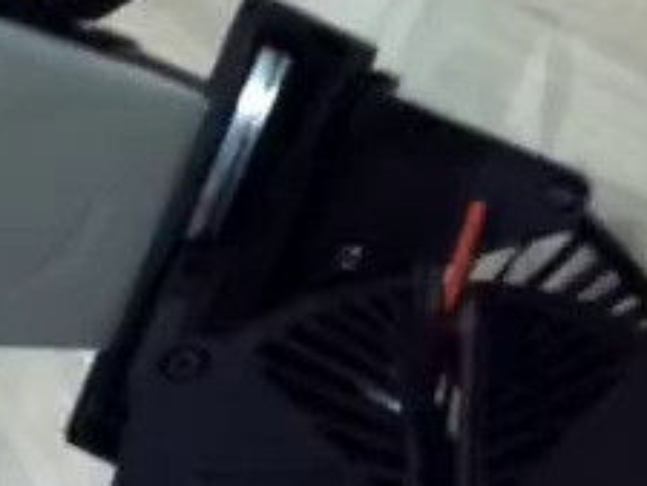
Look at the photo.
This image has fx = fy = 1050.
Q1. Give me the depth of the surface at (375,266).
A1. Roughly 22.3cm from the viewpoint.

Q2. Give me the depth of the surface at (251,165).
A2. Roughly 21.3cm from the viewpoint.

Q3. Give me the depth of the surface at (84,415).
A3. Roughly 22.3cm from the viewpoint.

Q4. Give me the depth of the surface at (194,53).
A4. Roughly 50.6cm from the viewpoint.

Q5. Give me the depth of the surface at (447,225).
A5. Roughly 22.0cm from the viewpoint.

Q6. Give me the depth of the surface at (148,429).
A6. Roughly 14.4cm from the viewpoint.

